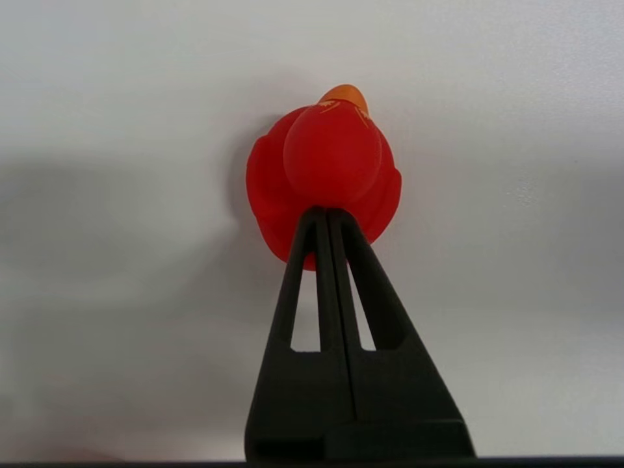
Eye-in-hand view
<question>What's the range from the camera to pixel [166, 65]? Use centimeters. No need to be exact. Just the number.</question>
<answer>14</answer>
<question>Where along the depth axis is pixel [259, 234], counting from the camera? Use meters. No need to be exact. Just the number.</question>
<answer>0.15</answer>
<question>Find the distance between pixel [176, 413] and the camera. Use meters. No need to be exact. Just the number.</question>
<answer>0.15</answer>
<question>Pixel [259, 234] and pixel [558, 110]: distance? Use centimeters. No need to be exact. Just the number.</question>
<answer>11</answer>
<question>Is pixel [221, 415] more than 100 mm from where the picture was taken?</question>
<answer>yes</answer>
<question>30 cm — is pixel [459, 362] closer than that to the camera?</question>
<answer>yes</answer>
